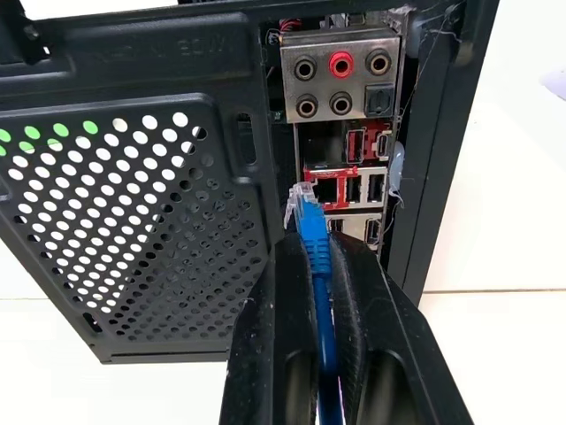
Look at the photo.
Between pixel 310,327 and pixel 129,108, the greater distance from the camera belongs to pixel 129,108.
The depth of pixel 95,47 exceeds that of pixel 368,285 by 3.2 centimeters.
From where the picture was taken, pixel 201,339 is about 20.1 centimeters away.
